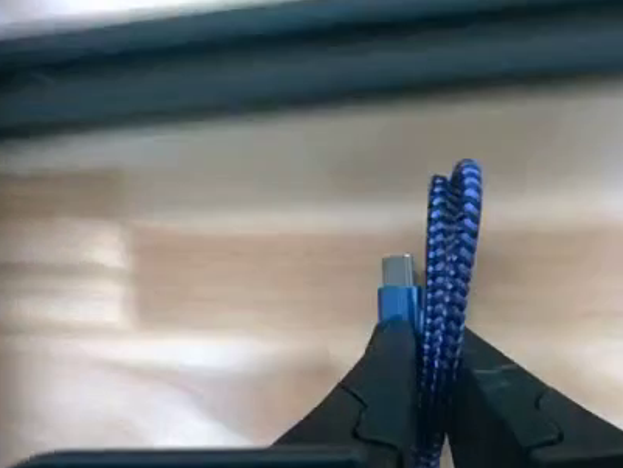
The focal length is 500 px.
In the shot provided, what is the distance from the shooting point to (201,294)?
0.12 meters

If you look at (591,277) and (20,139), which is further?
(20,139)

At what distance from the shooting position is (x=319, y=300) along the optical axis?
0.12m

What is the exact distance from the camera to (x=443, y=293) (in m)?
0.09

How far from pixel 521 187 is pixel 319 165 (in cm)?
4.5

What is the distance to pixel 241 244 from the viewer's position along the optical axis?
122 mm

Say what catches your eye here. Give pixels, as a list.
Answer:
- blue braided cable (443, 268)

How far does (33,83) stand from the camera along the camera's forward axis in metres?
0.14

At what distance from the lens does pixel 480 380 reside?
0.237ft

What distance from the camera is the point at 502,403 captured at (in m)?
0.07

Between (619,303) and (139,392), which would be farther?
(139,392)

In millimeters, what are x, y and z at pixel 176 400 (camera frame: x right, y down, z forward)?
(-32, 41, 126)

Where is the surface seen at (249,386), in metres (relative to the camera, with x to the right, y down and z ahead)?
(-0.014, 0.036, 0.121)

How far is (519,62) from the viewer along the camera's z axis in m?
0.10

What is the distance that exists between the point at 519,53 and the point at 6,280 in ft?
0.45

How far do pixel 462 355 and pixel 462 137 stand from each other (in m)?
0.05
